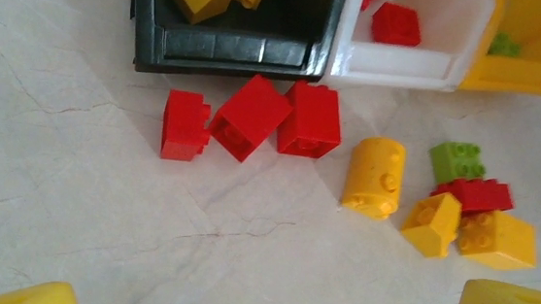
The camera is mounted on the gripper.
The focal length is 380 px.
### Suppose the yellow cylinder located at (x=372, y=189) is pushed on its right side, camera view. Does it slide toward the small red plastic brick located at (x=247, y=119)?
yes

### Knock the lime green brick located at (x=456, y=160) into the yellow cylinder located at (x=372, y=189): which way does the yellow cylinder located at (x=372, y=189) go on camera, left or right?
left

### If the image were flipped vertically, which would be further left, the small red plastic brick located at (x=247, y=119) or the lime green brick located at (x=456, y=160)?
the small red plastic brick

